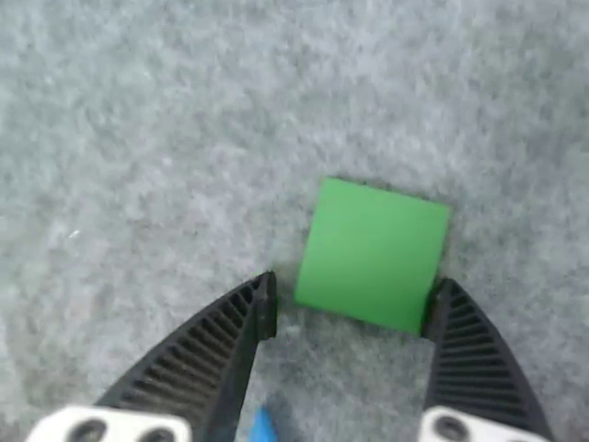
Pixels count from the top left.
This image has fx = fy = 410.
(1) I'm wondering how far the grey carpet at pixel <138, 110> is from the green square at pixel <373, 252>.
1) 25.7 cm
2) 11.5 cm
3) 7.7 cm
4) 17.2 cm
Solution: 3
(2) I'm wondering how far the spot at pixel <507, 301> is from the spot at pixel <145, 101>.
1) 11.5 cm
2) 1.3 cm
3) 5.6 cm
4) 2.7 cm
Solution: 1
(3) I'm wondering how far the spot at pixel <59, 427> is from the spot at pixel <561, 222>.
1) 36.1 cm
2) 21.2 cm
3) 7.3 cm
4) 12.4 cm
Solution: 4
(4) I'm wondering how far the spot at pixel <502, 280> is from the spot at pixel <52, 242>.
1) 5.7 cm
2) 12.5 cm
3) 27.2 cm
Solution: 2
